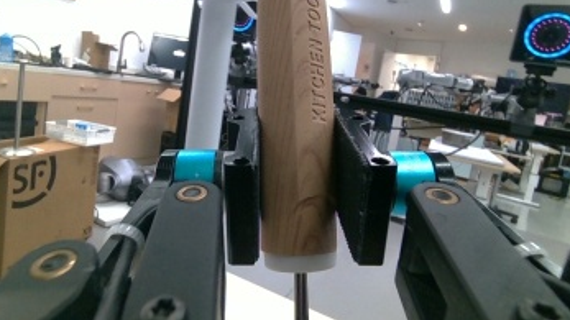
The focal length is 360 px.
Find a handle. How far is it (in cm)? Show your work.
Pixel: (296, 102)
Edge pixels: (258, 100), (332, 99)
Size in pixels = √((332 − 258)² + (100 − 99)²) = 74 px
Physical size ≈ 1.8 cm
Depth = focal length × physical size / size in pixels = 360 × 1.8 / 74 = 8.8 cm
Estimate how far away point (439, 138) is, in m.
3.31
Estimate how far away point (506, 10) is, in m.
4.95
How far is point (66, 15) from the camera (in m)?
2.95
